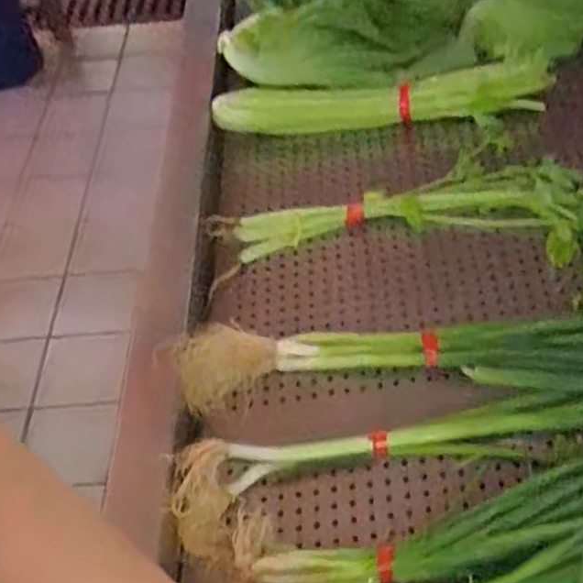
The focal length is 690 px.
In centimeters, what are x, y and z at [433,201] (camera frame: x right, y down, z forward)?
(14.9, -9.4, 72.6)

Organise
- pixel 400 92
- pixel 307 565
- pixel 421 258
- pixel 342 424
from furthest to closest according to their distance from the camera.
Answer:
pixel 400 92 → pixel 421 258 → pixel 342 424 → pixel 307 565

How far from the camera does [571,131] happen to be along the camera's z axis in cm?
77.7

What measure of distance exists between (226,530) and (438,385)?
22.3 cm

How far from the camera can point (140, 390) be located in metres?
0.645

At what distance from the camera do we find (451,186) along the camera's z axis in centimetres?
73.7

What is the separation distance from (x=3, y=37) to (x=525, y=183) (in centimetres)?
162.0

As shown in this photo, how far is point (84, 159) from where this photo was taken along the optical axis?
2.005 m

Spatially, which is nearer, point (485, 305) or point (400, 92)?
point (485, 305)

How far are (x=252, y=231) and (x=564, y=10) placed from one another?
1.479 ft

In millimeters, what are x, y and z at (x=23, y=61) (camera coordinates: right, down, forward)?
(-675, -577, 1965)

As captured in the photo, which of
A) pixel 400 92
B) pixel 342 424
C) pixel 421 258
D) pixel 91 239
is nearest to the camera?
pixel 342 424

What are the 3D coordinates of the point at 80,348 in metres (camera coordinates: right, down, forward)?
(-0.433, 0.124, 1.496)

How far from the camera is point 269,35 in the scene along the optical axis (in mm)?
876

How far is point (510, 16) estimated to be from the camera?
0.836m

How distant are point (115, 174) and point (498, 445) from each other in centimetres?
166.3

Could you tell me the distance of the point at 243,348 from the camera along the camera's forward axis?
659mm

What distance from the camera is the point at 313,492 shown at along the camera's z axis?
573mm

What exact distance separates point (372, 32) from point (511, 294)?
40.6cm

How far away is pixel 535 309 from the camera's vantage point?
638mm

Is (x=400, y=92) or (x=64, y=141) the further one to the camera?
(x=64, y=141)

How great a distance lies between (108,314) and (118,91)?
788 mm

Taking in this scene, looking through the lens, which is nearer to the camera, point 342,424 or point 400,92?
point 342,424
